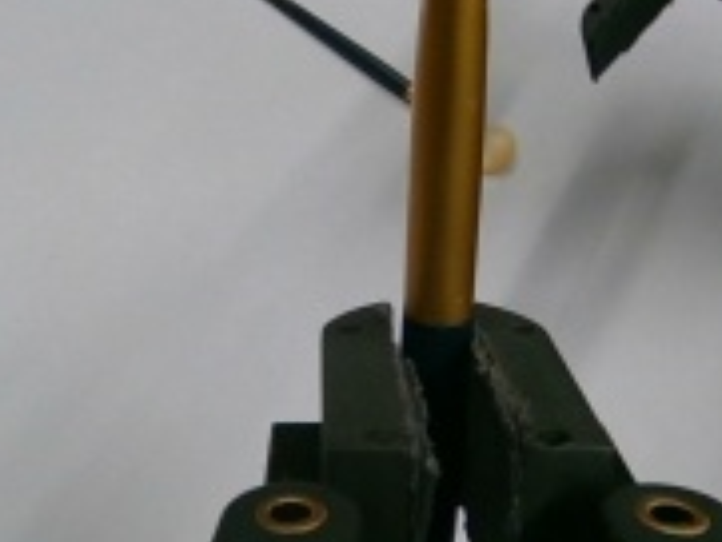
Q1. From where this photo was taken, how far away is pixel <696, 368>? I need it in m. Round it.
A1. 0.32

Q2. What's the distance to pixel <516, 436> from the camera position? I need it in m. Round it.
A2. 0.08

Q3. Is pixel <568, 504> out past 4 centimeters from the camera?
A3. yes

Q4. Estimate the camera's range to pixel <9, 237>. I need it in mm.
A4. 298

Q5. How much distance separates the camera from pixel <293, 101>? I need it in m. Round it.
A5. 0.37

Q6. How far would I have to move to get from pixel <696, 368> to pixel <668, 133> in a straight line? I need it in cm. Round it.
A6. 13

